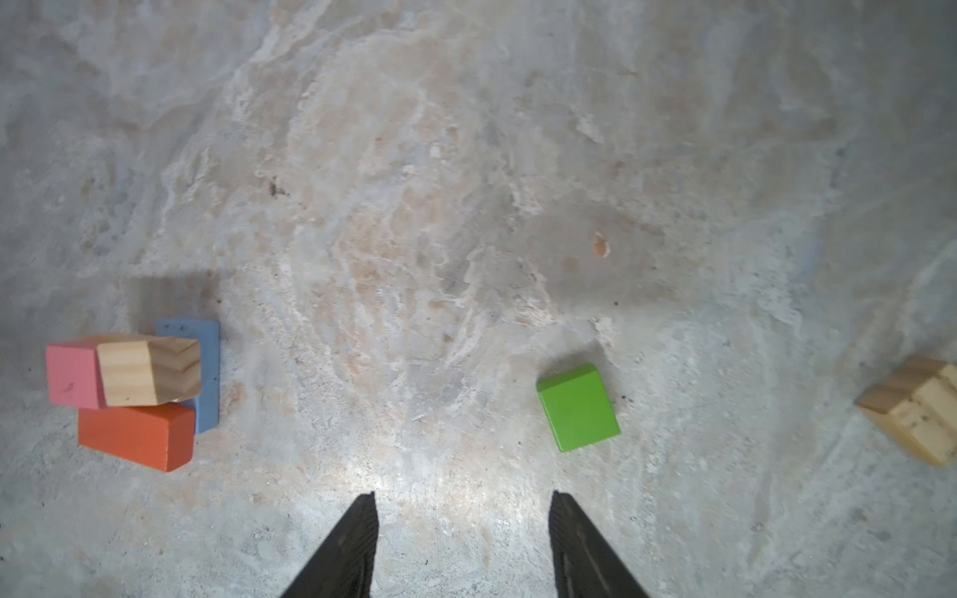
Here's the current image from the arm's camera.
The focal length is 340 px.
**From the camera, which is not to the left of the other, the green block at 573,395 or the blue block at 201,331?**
The green block.

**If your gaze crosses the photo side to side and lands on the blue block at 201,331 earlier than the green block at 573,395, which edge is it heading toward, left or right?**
Right.

